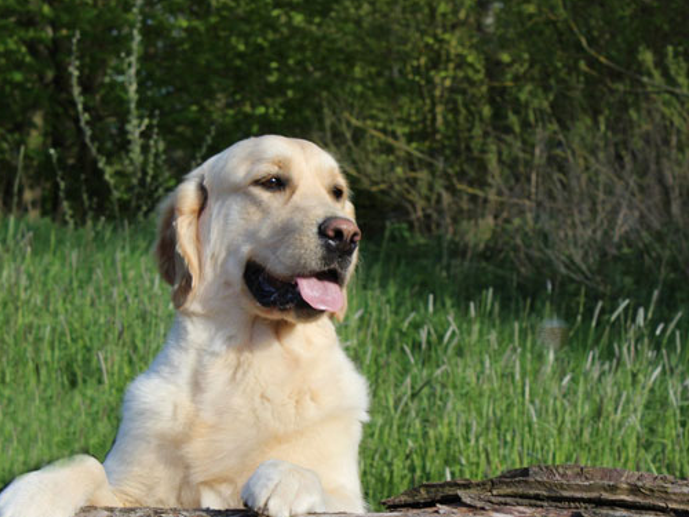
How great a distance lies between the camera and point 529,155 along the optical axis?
1283cm

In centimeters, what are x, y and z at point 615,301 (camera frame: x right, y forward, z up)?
(243, 919, -38)

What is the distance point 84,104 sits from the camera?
15.0 meters

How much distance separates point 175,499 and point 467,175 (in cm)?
1169

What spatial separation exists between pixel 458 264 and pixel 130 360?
6.41 metres

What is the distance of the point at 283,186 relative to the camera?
357cm

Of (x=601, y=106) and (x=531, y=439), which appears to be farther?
(x=601, y=106)

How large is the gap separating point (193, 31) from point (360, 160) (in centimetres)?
328

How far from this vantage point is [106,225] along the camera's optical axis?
366 inches

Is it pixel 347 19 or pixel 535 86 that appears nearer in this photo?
pixel 535 86

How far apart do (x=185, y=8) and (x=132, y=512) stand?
14.3 metres

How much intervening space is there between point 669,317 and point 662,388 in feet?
9.81

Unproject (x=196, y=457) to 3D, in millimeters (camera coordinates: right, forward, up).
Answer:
(-431, 3034, -579)

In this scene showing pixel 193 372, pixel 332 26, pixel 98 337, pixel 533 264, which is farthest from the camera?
pixel 332 26

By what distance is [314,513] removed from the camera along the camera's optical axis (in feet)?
7.93

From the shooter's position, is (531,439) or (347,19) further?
(347,19)

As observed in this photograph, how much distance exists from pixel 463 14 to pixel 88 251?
8.65 meters

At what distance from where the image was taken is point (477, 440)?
451 cm

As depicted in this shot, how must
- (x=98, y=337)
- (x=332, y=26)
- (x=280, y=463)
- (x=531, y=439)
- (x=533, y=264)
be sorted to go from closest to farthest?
(x=280, y=463), (x=531, y=439), (x=98, y=337), (x=533, y=264), (x=332, y=26)

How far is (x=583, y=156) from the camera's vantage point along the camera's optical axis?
465 inches

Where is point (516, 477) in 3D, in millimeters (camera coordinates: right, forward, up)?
(415, 2477, -530)

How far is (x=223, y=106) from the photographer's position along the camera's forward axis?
1621 cm

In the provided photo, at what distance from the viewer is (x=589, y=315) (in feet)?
30.4
